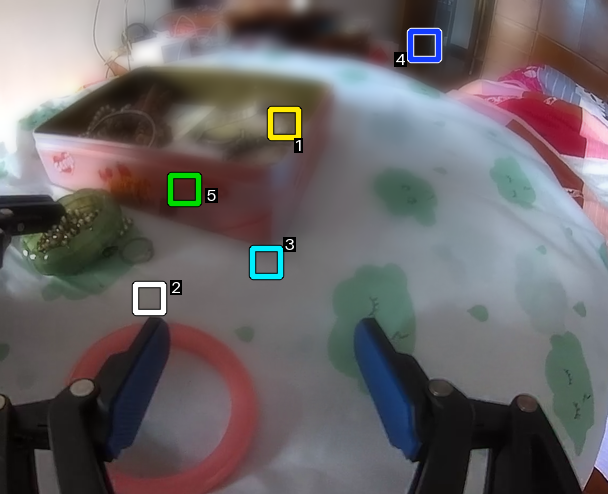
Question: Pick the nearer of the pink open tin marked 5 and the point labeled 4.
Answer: the pink open tin marked 5

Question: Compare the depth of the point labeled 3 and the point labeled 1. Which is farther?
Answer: the point labeled 1

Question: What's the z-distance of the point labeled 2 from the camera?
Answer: 145 millimetres

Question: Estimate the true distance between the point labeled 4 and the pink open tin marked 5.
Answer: 3978 millimetres

